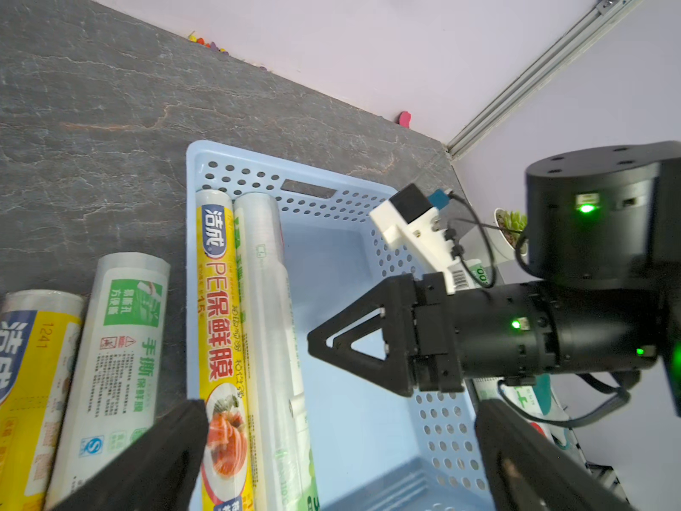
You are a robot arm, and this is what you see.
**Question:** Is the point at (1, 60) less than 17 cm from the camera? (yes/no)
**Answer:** no

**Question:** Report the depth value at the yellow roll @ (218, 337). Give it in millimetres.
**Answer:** 226

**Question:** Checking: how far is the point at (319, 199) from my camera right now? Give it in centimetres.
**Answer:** 33.9

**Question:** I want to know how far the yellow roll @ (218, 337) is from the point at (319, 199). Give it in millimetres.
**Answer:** 182

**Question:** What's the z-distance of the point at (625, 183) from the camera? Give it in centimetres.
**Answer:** 12.7

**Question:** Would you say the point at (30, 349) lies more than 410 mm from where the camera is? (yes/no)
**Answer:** no

